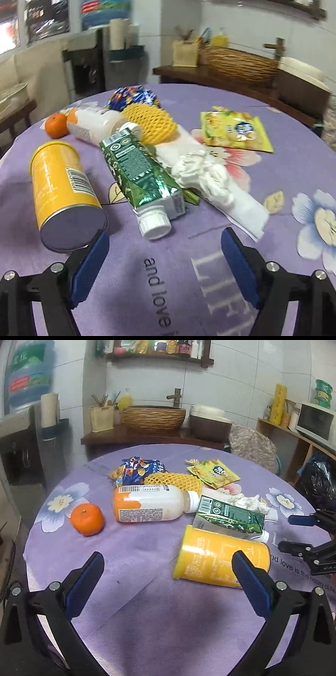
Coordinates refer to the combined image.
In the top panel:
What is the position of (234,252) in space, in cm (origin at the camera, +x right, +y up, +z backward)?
(3.6, -4.5, -8.6)

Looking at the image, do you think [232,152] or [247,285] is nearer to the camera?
[247,285]

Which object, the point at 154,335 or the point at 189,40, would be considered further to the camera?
the point at 189,40

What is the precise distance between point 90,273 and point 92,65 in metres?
1.004

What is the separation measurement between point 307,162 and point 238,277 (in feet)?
1.018

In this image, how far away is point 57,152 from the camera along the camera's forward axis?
0.173 meters

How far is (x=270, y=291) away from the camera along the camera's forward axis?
2.01 inches

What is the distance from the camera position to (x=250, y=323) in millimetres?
104

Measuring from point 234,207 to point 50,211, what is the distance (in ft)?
0.567

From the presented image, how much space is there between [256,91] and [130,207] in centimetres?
66.9

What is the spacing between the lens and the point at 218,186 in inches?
6.64

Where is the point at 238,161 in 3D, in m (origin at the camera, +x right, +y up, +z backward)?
(0.108, 0.011, -0.266)

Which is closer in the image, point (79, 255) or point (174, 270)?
point (79, 255)

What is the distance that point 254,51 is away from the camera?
852 millimetres

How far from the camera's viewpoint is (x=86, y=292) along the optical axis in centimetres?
6.4

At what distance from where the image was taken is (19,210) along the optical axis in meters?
0.184

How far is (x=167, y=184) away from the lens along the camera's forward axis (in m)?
0.161
